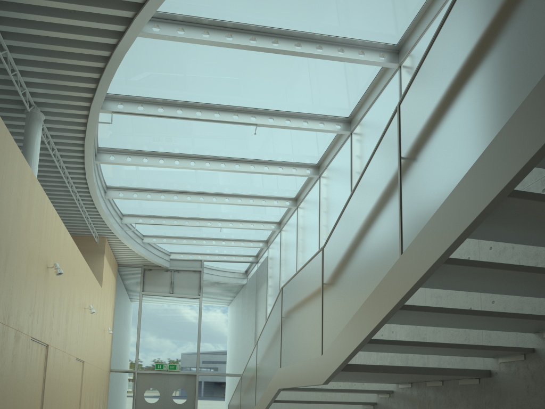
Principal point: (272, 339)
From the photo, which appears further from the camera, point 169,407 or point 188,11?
point 169,407

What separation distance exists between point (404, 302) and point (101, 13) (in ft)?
15.4

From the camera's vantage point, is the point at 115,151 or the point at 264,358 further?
the point at 115,151

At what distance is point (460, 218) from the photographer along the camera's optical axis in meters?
2.11

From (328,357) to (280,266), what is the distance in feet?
30.2

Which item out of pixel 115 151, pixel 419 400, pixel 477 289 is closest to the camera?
pixel 477 289

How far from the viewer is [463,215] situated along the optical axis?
2.10 metres

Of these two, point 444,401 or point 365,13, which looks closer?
point 444,401

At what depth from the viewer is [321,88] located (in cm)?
699

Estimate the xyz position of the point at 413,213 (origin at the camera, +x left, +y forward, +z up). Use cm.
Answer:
(-80, 258, 72)

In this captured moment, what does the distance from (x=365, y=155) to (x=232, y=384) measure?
9.72 meters

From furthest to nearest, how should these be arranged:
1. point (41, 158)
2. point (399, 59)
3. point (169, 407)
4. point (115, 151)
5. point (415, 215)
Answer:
point (169, 407) → point (115, 151) → point (41, 158) → point (399, 59) → point (415, 215)

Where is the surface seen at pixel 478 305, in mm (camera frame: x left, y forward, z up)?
(-1971, 4332, 325)

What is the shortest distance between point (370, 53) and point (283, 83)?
4.40 ft

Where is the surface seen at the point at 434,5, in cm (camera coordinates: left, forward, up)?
(-194, 541, 400)

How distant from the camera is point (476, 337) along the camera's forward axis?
434 centimetres

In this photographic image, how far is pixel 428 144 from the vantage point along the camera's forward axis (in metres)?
2.46

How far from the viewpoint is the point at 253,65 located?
6.43 metres

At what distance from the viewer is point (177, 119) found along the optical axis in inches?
285

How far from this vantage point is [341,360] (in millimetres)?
3485

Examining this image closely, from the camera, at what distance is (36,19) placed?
4867 millimetres

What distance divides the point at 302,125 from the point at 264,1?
246 cm

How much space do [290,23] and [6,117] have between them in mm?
4330
